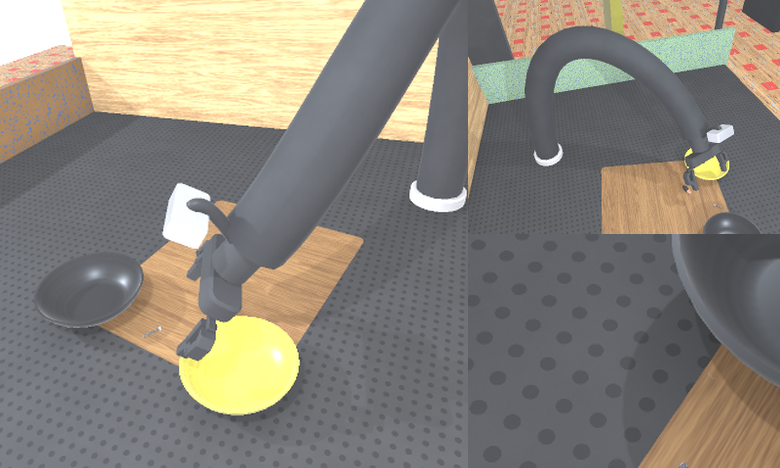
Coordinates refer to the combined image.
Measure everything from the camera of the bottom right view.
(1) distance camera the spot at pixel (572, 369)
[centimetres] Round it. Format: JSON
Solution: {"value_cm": 22}
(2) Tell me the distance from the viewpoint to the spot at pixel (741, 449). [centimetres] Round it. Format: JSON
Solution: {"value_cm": 21}
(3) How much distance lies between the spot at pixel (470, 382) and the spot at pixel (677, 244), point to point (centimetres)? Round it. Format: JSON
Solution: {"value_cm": 9}
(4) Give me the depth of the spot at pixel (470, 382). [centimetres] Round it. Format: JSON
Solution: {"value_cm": 21}
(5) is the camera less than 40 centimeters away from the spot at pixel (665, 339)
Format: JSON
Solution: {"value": true}
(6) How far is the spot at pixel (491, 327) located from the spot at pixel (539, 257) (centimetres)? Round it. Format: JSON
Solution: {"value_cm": 4}
